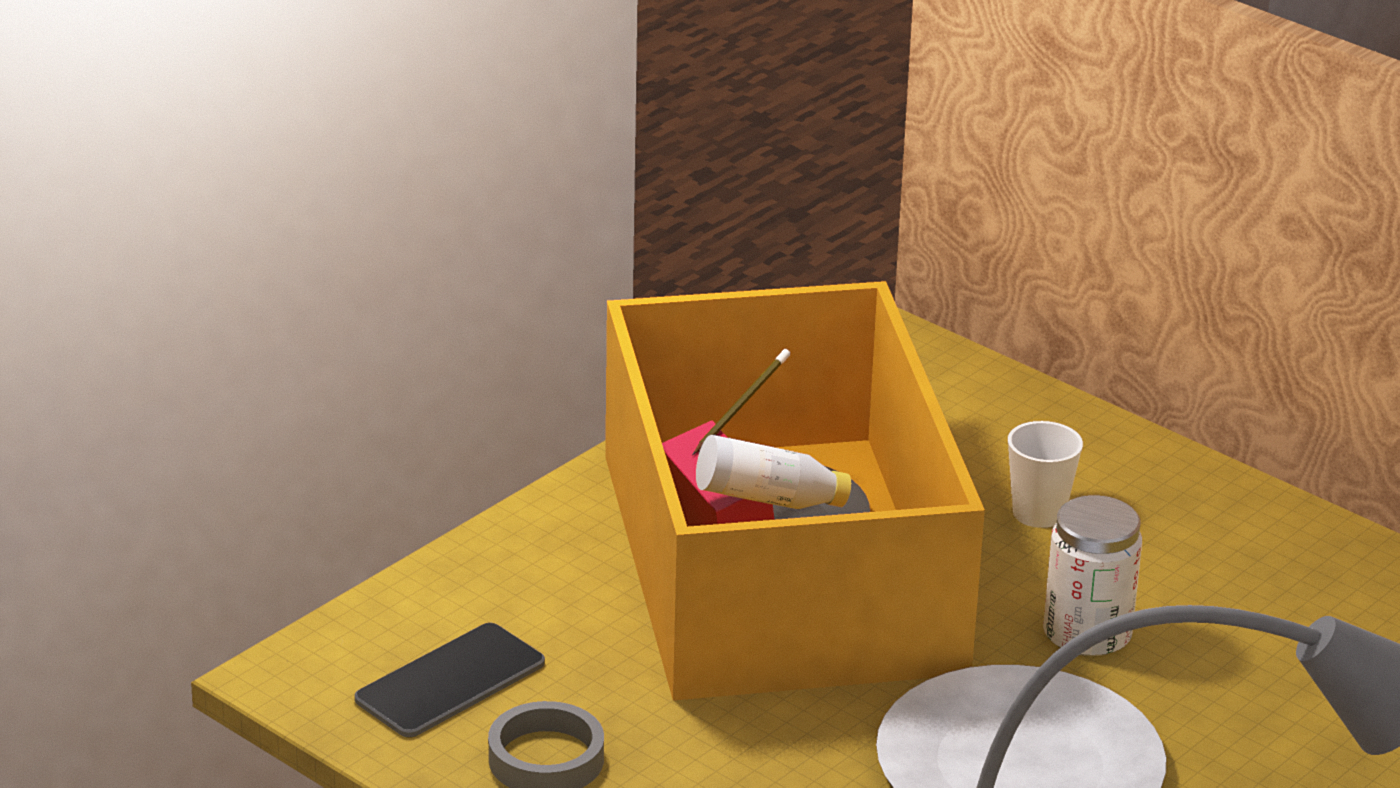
Can you estimate how far the cup @ (1042,470) is from the phone @ (449,679)?
Best guess: 58 centimeters.
Using depth, how far is the bottle @ (768,475) from the point at (981,404)?
Looks like 42 centimeters.
Depth estimate for the phone @ (449,679), please.
I'd estimate 299 centimeters.
What's the spatial distance between the point at (1278,325) and the point at (463,646)?
~85 centimeters
Please report the distance between the lens and the bottle @ (768,475).
About 303 centimeters.
